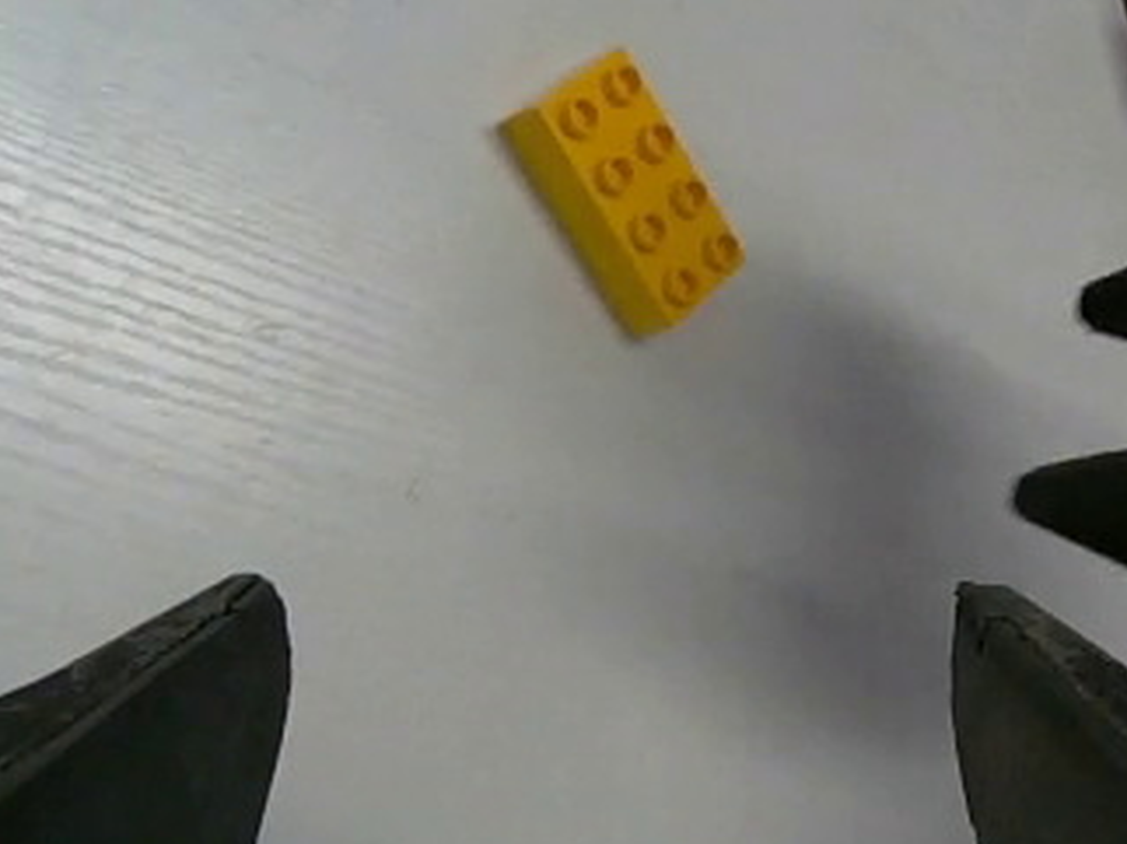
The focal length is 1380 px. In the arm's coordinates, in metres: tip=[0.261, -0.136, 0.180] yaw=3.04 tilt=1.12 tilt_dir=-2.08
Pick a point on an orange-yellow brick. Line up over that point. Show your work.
Orange-yellow brick: at (600, 148)
Where the gripper would land: (120, 599)
Offset right in the picture ≈ 0.101 m
Offset up in the picture ≈ 0.108 m
Picture right, in the arm's axes = (cos(yaw), sin(yaw)) = (cos(3.04), sin(3.04)) = (-0.995, 0.101)
Picture up, in the arm's axes = (-sin(yaw), cos(yaw)) = (-0.101, -0.995)
Move = offset right × picture right + offset up × picture up = 0.101 × (-0.995, 0.101) + 0.108 × (-0.101, -0.995) = (-0.111, -0.097) m
Goal = tip + move = (0.261, -0.136) + (-0.111, -0.097) = (0.150, -0.233) m
Distance to move = √((-0.111)² + (-0.097)²) = 0.147 m
Lined up before moving (within 0.02 m)? 0.147 ≥ 0.02, so no
